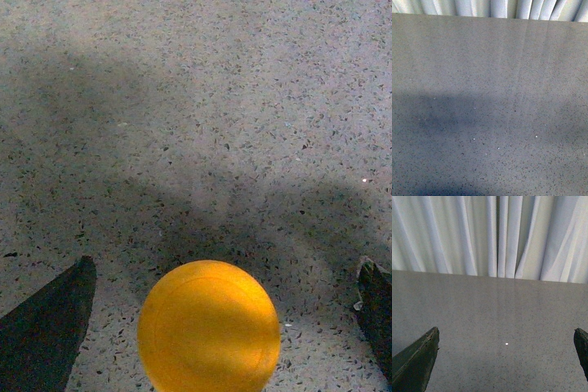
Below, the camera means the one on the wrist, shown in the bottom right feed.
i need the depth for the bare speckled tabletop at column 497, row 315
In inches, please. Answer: Looks like 19 in.
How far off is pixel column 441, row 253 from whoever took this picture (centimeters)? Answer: About 70 cm.
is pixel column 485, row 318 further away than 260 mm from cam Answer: Yes
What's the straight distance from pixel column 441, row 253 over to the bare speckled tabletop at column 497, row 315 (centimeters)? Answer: roughly 39 cm
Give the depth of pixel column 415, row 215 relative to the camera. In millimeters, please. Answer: Estimated at 646 mm.
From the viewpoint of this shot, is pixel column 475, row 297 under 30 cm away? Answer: No
